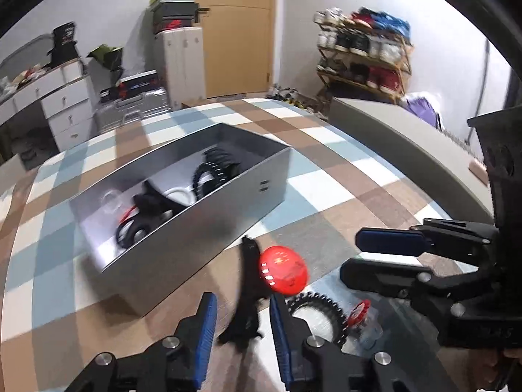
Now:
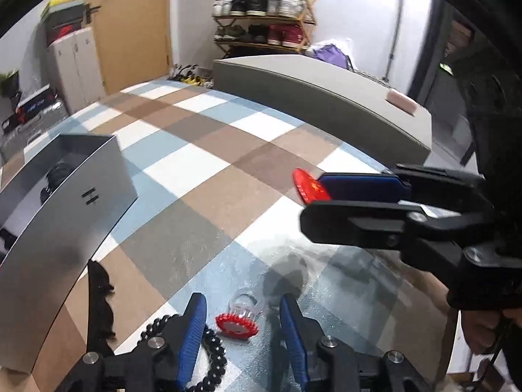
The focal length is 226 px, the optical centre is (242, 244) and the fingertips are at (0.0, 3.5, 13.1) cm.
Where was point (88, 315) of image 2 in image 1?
[241, 280]
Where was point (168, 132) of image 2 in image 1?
[300, 153]
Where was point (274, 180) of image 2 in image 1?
[385, 219]
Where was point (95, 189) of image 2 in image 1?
[268, 182]
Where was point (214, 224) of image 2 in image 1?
[346, 241]
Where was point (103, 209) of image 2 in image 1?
[262, 200]
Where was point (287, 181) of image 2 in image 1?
[394, 222]
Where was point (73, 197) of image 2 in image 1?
[254, 182]
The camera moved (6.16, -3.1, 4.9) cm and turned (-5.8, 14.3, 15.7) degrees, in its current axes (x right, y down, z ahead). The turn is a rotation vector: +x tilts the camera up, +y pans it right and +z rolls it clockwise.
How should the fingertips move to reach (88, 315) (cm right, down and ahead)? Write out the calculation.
Match in image 1: (241, 280)
Lens distortion: too large to triangulate
Estimated depth ≈ 11.3 cm
Right of the camera ≈ -9.7 cm
Down from the camera ≈ 4.5 cm
Offset = (right, down, depth) - fingertips = (-9.7, 4.5, 11.3) - (0.0, 3.5, 13.1) = (-9.7, 1.0, -1.8) cm
Between the fingers? no
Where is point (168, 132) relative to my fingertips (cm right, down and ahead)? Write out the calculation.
Match in image 1: (300, 153)
Lens distortion: too large to triangulate
Estimated depth ≈ 24.7 cm
Right of the camera ≈ -9.3 cm
Down from the camera ≈ -14.1 cm
Offset = (right, down, depth) - fingertips = (-9.3, -14.1, 24.7) - (0.0, 3.5, 13.1) = (-9.3, -17.6, 11.6) cm
Between the fingers? no
